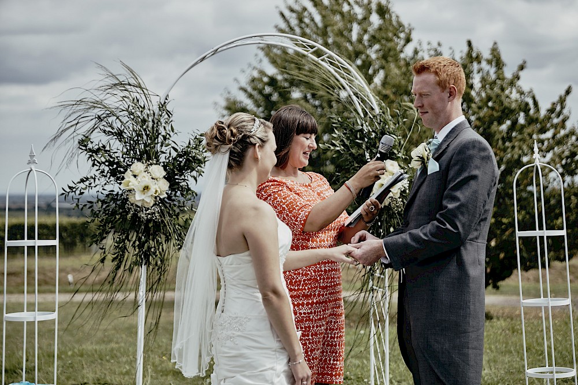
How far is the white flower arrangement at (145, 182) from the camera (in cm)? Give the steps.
Endpoints: (121, 184), (169, 184)
Actual size ≈ 30.9 cm
Size in pixels = 169 − 121 = 48 px
Focal length ≈ 560 px
Distance = focal length × actual size ÷ size in pixels = 560 × 30.9 ÷ 48 = 360.5 cm
